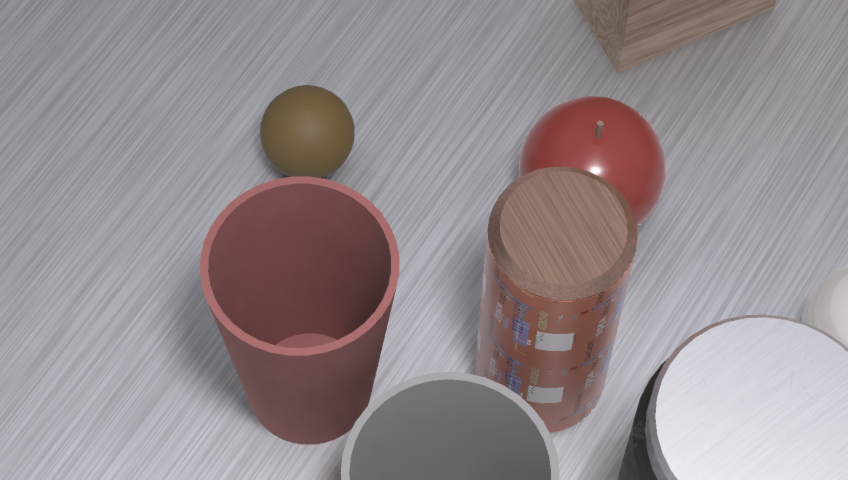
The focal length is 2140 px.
**Question:** Report the point-to-point distance between the cup at 302,295 and the can at 555,290.
a) 3.5 inches b) 2.3 inches c) 8.8 inches d) 5.6 inches
**Answer:** d)

**Question:** Kindly provide the distance between the ball at 307,132 and the spot at 578,398.
a) 1.0 inches b) 3.4 inches c) 6.2 inches d) 1.9 inches
**Answer:** c)

**Question:** Guess how far the can at 555,290 is from the lens.
a) 29.3 inches b) 3.2 inches c) 14.1 inches d) 6.8 inches
**Answer:** a)

**Question:** Let me know the depth of the ball at 307,132.
a) 13.9 inches b) 34.7 inches c) 54.7 inches d) 22.0 inches
**Answer:** b)

**Question:** Looking at this photo, what's the depth of the cup at 302,295?
a) 9.0 inches b) 13.9 inches c) 33.5 inches d) 21.6 inches
**Answer:** c)

**Question:** The spot at 708,3 is how far from the camera?
a) 106.1 inches b) 62.0 inches c) 36.2 inches d) 21.2 inches
**Answer:** c)

**Question:** Tell me the distance between the camera and the spot at 20,241.
a) 35.3 inches b) 19.2 inches
**Answer:** a)

